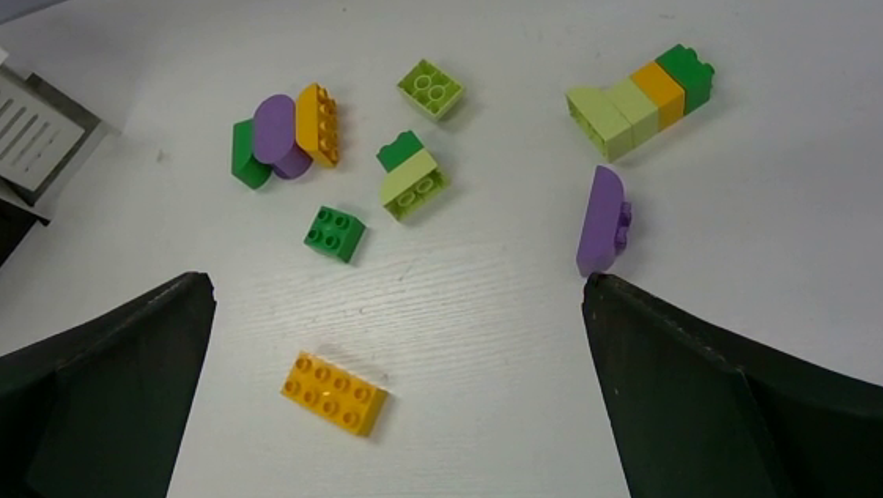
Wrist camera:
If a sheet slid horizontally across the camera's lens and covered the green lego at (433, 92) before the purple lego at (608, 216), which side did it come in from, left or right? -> Left
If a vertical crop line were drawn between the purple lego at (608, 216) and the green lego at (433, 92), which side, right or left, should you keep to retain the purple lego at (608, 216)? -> Right
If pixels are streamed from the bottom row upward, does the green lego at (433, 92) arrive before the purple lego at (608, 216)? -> No
